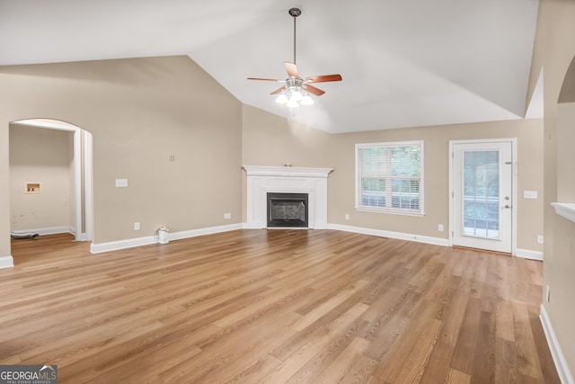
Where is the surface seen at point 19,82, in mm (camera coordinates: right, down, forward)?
(-3615, -1477, 3791)

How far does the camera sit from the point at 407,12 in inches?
118

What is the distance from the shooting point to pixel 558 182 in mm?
2012

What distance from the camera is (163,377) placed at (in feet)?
5.73

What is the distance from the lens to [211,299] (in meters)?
2.87

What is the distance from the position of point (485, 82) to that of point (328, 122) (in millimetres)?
3033

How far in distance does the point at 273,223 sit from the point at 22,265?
14.7 feet

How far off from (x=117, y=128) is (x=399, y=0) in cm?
452

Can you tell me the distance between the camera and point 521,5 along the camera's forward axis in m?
2.60

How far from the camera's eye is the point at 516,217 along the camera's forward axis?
181 inches

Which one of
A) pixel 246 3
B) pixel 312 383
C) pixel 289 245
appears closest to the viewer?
pixel 312 383

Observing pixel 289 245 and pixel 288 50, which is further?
pixel 289 245

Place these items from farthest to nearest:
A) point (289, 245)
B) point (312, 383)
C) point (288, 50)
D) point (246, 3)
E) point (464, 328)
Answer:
point (289, 245) → point (288, 50) → point (246, 3) → point (464, 328) → point (312, 383)

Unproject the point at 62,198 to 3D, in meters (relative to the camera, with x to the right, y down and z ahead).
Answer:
(-5.03, 0.14, 6.29)

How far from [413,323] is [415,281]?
1.07 meters

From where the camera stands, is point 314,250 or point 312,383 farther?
point 314,250

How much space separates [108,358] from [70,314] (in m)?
0.96

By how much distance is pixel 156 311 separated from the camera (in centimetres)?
261

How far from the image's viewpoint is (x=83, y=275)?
3551mm

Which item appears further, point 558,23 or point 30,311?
point 30,311

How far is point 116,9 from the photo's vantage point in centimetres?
286

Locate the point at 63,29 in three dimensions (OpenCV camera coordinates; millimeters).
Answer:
(-2403, -1744, 3016)

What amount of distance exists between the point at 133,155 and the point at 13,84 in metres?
1.72
